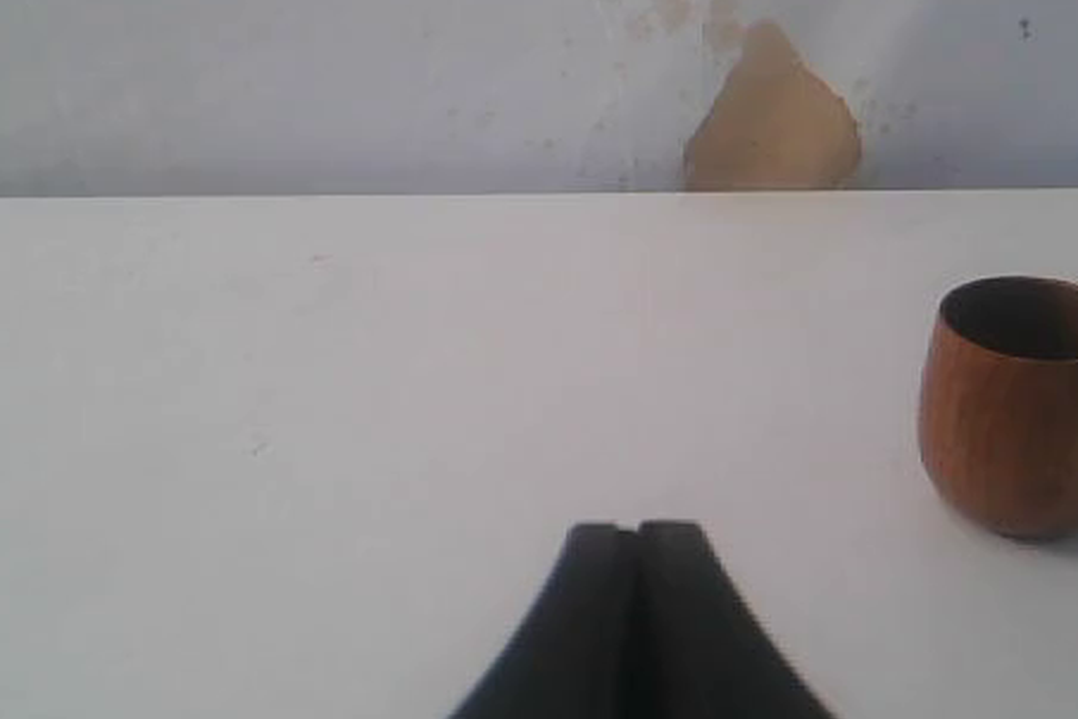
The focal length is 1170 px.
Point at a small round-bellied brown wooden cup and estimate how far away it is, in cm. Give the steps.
Pixel: (1029, 389)
Opposite edges: (1015, 537), (1043, 279)
Apparent size = sqrt((1043 - 1015)^2 + (537 - 279)^2) = 260 px
Actual size: about 9.2 cm
Distance from the camera = focal length * actual size / apparent size = 1170 * 9.2 / 260 = 41.4 cm
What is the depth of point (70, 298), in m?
0.608
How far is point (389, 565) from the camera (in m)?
0.419
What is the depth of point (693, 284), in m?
0.593
